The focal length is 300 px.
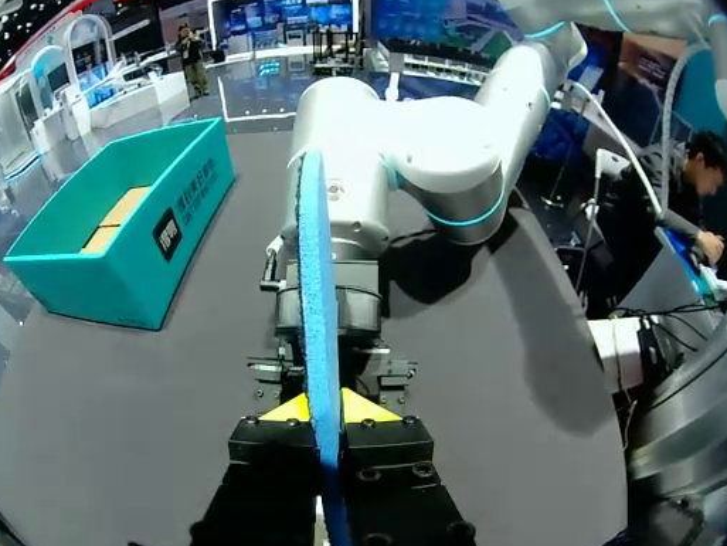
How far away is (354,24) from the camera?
4.071m

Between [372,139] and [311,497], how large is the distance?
259mm

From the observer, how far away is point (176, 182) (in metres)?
0.340

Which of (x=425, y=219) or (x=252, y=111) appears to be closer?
(x=425, y=219)

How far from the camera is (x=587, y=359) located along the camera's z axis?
1.048ft

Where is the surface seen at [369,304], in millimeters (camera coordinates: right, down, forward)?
(3, 18, 176)

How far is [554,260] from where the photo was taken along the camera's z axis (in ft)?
1.467

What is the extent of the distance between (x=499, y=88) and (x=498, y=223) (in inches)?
6.98

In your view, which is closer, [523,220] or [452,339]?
[452,339]

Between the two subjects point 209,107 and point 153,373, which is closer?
point 153,373

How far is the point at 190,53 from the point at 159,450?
16.102ft

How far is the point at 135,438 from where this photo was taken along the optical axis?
0.222 meters

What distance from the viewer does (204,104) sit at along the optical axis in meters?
3.492

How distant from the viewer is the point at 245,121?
10.099ft

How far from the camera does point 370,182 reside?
0.238 m

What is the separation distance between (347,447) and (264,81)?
5.312 m

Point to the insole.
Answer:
[313,268]

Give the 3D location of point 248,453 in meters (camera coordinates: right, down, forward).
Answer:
(-0.032, 0.052, 0.071)
